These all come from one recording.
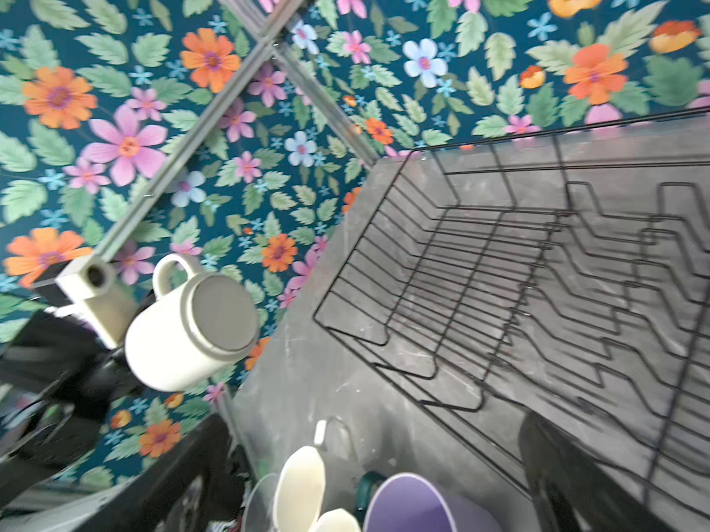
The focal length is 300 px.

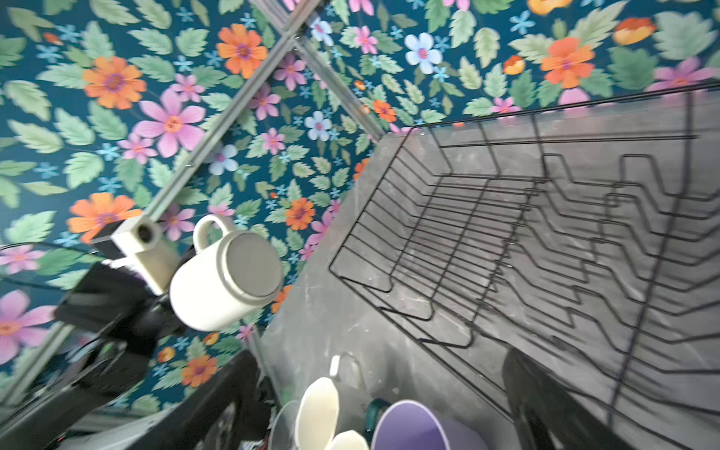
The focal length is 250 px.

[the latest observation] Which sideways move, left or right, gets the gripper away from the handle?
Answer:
Right.
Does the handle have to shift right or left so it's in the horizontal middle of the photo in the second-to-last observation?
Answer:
Right.
